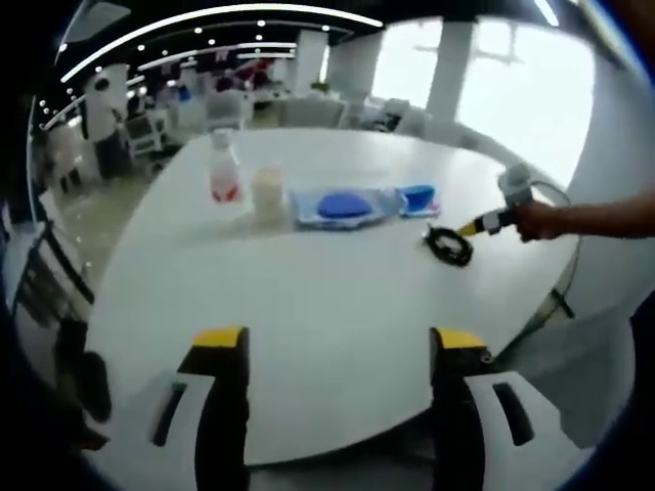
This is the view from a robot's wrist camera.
> Depth reading at the bottle at (223, 169)?
28.5 cm
> Depth reading at the spot at pixel (380, 292)?
30.5 cm
> Depth reading at the white table at (307, 298)?
28.1 cm
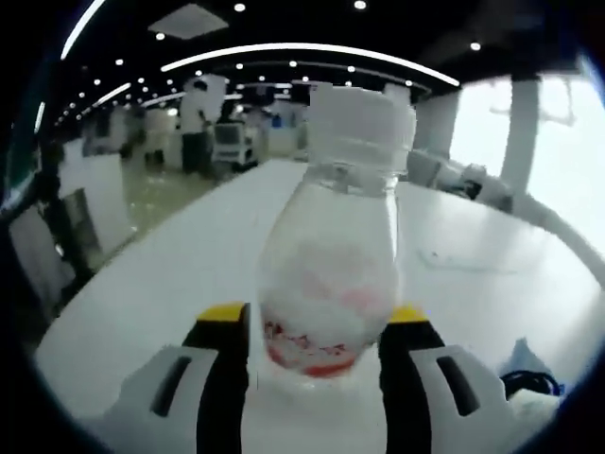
> Depth reading at the white screw cap at (357, 128)?
4.9 cm
> Depth reading at the spot at pixel (233, 141)?
229.8 cm
> Depth reading at the spot at pixel (256, 53)?
337.9 cm
